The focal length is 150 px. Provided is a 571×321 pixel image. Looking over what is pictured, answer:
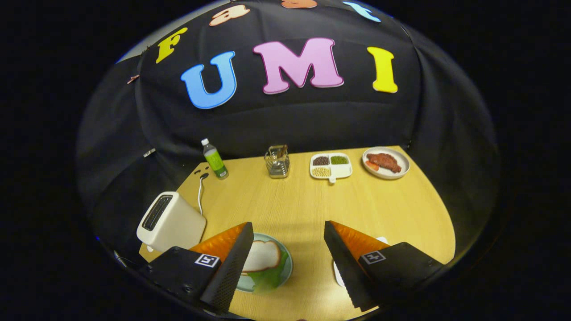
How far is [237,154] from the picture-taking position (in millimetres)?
792

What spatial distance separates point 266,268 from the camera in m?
0.250

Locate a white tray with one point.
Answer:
(337, 274)

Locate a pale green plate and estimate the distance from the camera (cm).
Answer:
(286,267), 25.3 cm

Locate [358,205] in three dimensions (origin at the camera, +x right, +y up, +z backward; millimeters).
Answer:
(202, -130, -380)

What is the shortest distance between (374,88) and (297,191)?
0.628 metres

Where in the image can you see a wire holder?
(277, 162)

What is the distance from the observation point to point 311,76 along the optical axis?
1.644ft

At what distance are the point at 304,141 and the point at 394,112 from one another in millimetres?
522

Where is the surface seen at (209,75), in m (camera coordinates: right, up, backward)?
(-0.390, 0.507, -0.494)

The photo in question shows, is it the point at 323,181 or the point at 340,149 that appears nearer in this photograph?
the point at 323,181

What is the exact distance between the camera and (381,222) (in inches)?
12.13

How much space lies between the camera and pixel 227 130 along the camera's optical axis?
70.2 centimetres

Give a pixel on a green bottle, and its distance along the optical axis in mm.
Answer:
(215, 159), 582 mm

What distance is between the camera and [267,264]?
0.259m

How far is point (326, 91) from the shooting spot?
0.546 metres

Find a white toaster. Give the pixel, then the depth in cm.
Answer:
(171, 221), 25.0 cm

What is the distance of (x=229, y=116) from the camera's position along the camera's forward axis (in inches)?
25.53

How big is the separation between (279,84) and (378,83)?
46.8 cm

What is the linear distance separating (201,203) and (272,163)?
0.355 meters

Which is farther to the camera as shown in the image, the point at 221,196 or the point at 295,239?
the point at 221,196

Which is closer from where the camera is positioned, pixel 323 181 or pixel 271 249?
pixel 271 249
